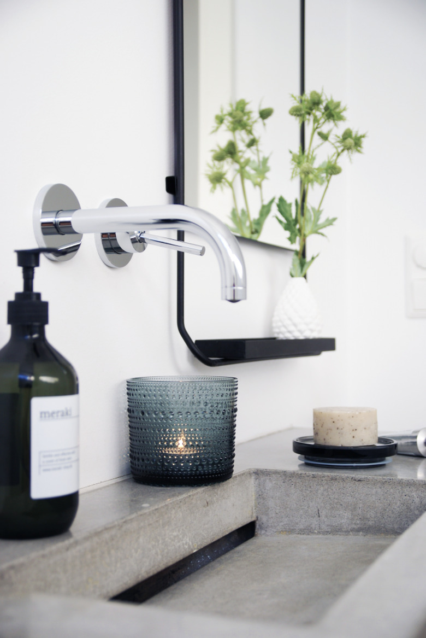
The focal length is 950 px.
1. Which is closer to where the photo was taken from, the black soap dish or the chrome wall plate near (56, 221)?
chrome wall plate
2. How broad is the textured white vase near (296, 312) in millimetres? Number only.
66
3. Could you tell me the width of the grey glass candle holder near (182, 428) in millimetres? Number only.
115
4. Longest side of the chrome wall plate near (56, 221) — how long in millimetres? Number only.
75
